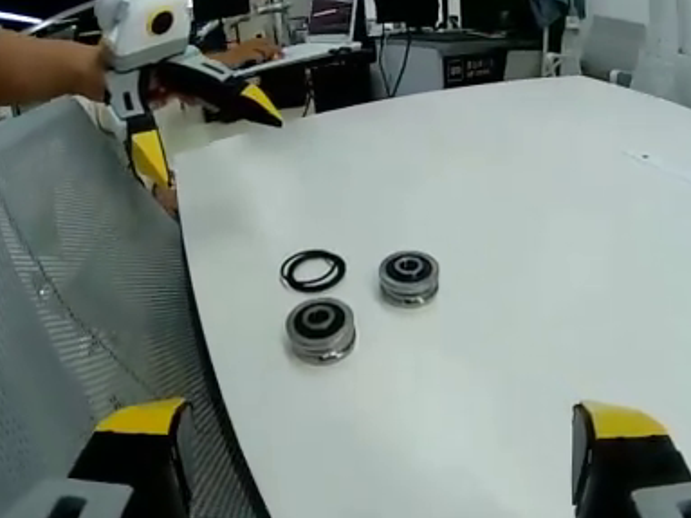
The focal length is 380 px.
Which one is closer to the lens, the surface at (235, 379) or the surface at (406, 468), in this image?
The surface at (406, 468)

Report the point-to-point distance between the surface at (451, 479) and the surface at (405, 83). A rough figure will do.
2344 mm

Identify the one closer to the camera: the surface at (451, 479) or the surface at (433, 98).
The surface at (451, 479)

